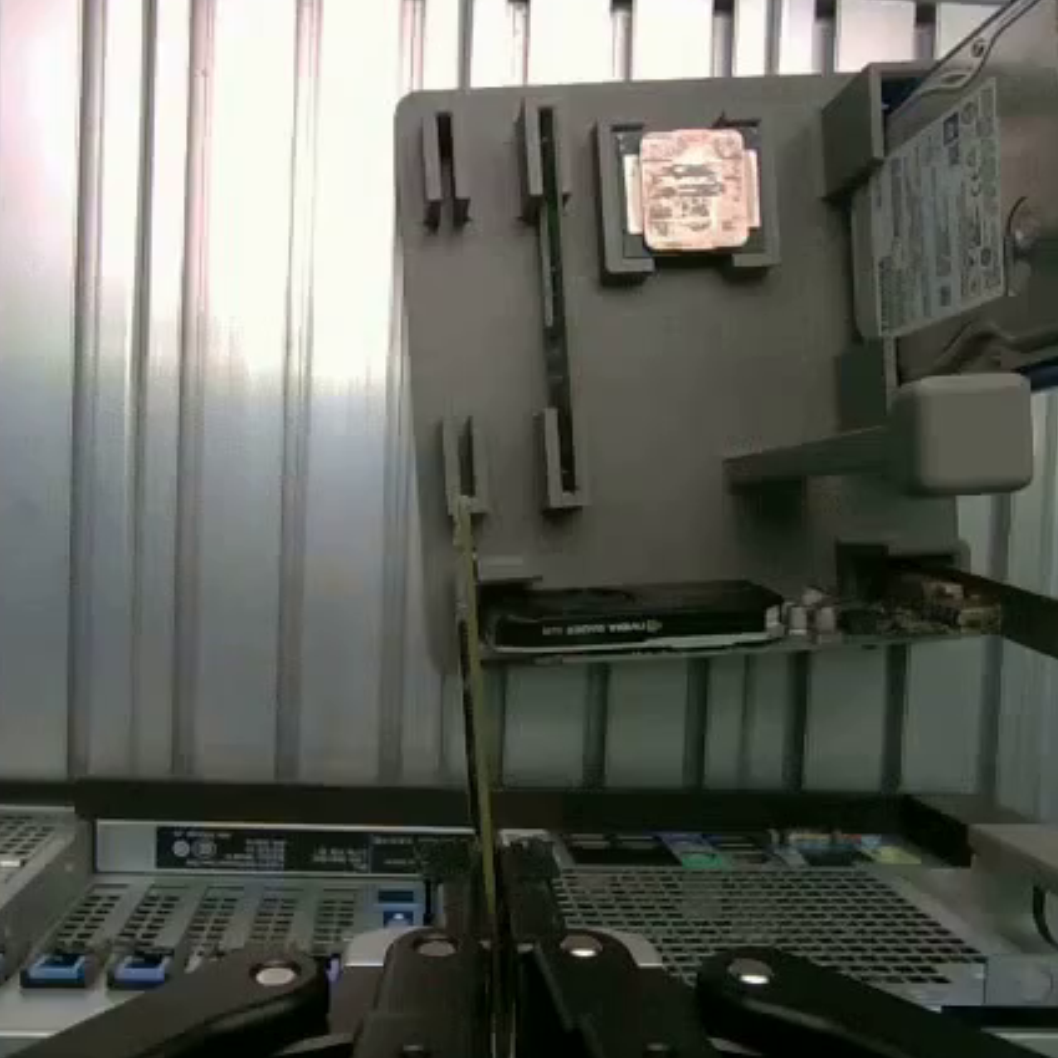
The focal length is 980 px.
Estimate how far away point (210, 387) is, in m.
0.369
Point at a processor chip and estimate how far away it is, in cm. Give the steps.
Pixel: (695, 168)
Edges: (697, 130), (697, 250)
Span in pixels = 250 − 130 = 120 px
True span ≈ 4.3 cm
Depth = focal length × true span ÷ span in pixels = 980 × 4.3 ÷ 120 = 35.1 cm
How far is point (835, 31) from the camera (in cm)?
37.7
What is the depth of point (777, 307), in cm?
36.9
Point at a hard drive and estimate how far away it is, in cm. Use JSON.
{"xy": [1004, 232], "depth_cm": 27.2}
